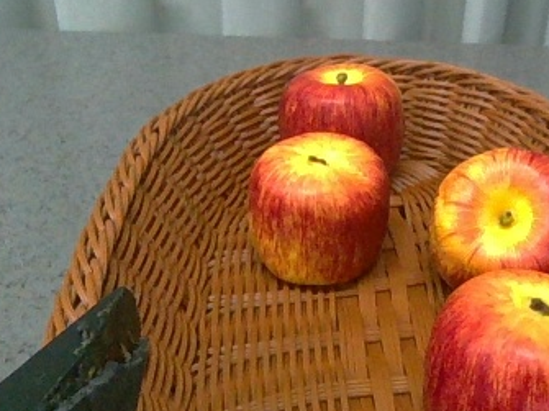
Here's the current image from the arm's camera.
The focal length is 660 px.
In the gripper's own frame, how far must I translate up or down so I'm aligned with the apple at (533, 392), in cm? Down: 8.3 cm.
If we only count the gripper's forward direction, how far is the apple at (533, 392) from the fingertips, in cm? 5.1 cm.
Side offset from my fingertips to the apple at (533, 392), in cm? Right: 4.6 cm.
